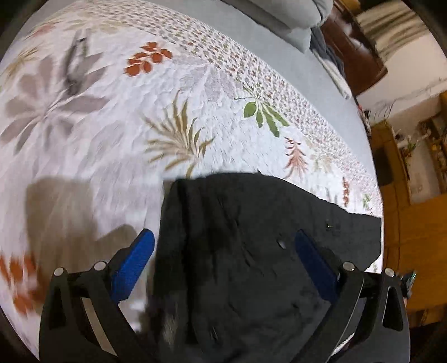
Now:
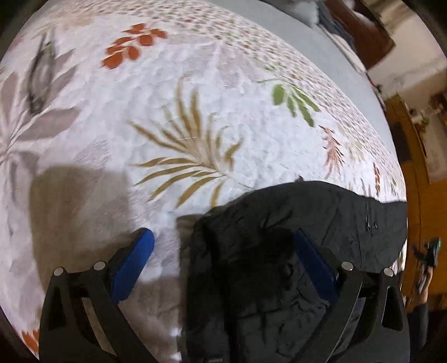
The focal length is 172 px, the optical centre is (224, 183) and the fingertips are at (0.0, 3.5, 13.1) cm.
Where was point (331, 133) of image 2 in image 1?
[296, 144]
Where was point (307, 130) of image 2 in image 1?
[271, 139]
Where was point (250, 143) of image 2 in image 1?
[219, 141]
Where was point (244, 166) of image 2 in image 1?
[213, 155]
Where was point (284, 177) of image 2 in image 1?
[244, 168]
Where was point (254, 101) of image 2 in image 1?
[228, 112]
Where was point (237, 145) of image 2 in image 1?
[210, 140]
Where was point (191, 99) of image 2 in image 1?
[182, 106]
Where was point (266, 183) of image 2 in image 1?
[228, 170]
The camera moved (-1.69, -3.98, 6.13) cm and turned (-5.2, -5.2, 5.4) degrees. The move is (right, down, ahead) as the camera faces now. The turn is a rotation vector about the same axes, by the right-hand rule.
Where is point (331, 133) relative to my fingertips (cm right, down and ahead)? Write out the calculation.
Same point in image 1: (296, 144)
Lens distortion: too large to triangulate
Depth by eye ≈ 26.1 cm
Right of the camera ≈ 19.5 cm
Down from the camera ≈ -9.3 cm
From the fingertips = (right, down, depth) − fingertips = (19.5, -9.3, 26.1) − (0.0, 3.5, 13.1) = (19.5, -12.8, 13.0) cm
If I closed now, would that point be between the fingertips? no
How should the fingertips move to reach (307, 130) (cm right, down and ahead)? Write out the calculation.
Same point in image 1: (271, 139)
Lens distortion: too large to triangulate
Depth by eye ≈ 21.8 cm
Right of the camera ≈ 11.9 cm
Down from the camera ≈ -7.6 cm
From the fingertips = (right, down, depth) − fingertips = (11.9, -7.6, 21.8) − (0.0, 3.5, 13.1) = (11.9, -11.1, 8.7) cm
If I closed now, would that point be between the fingertips? no
